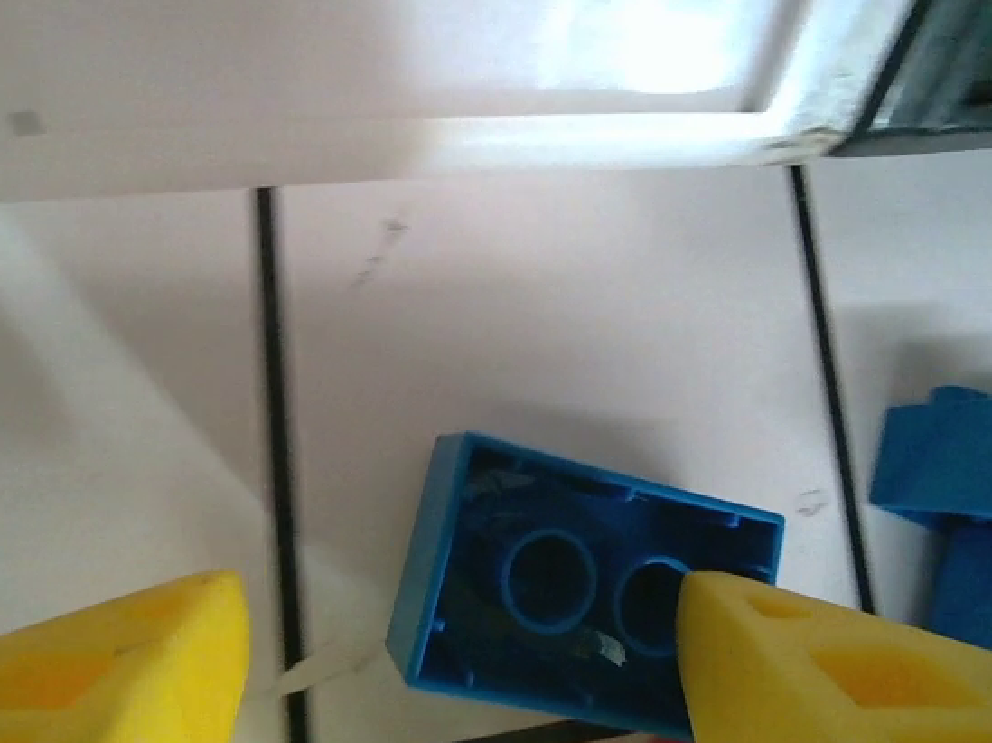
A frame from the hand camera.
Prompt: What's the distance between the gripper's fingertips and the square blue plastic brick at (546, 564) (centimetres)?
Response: Around 1.5 centimetres

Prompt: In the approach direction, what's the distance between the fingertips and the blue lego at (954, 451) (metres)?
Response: Around 0.029 metres

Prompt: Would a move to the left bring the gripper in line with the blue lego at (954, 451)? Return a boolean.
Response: False

